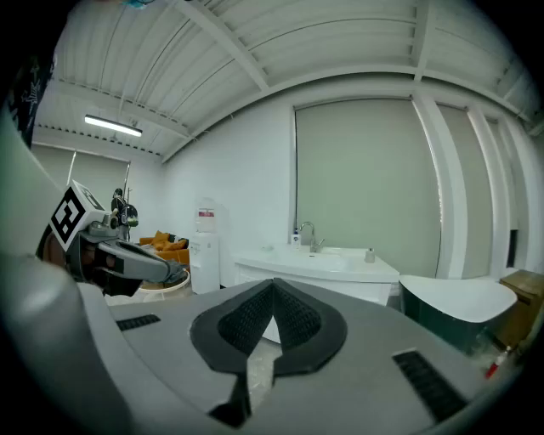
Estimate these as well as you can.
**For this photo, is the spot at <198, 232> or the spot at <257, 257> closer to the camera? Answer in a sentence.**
The spot at <257, 257> is in front.

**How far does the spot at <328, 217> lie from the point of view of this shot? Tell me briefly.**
Around 1.25 m.

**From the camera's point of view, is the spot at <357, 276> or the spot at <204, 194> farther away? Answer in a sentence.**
The spot at <204, 194> is farther.

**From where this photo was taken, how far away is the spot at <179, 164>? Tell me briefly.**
Somewhere near 2.55 m.

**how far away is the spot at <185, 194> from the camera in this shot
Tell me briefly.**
Roughly 2.29 m.

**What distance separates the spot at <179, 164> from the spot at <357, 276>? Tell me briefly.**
Straight line: 3.67 m.

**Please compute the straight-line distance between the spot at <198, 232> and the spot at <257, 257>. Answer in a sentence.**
I get 1.11 m.

